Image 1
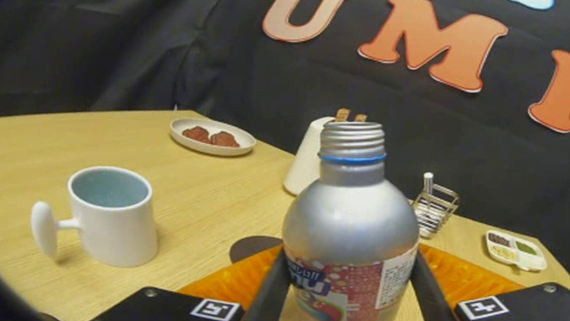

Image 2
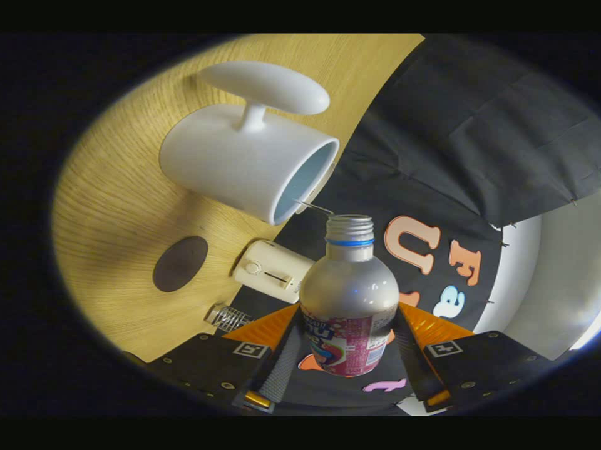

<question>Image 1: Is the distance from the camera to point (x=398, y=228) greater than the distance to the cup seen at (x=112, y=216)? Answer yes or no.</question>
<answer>no</answer>
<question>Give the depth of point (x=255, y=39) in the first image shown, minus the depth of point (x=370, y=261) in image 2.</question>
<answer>0.840 m</answer>
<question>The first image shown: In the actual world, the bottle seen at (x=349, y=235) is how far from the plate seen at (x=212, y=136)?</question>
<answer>0.685 m</answer>
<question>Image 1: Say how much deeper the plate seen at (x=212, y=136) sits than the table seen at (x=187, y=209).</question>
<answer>0.339 m</answer>
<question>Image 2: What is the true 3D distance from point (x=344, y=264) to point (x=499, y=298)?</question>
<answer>2.046 m</answer>
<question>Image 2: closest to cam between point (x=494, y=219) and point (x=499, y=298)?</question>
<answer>point (x=494, y=219)</answer>
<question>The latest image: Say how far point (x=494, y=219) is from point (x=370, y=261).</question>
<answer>1.339 m</answer>
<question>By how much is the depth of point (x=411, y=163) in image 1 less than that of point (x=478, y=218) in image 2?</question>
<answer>0.150 m</answer>
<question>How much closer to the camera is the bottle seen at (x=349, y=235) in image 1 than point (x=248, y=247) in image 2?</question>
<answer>0.393 m</answer>
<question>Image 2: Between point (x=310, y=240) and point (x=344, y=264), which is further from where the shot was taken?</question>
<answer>point (x=310, y=240)</answer>
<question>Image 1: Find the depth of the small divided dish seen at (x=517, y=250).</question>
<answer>0.441 m</answer>
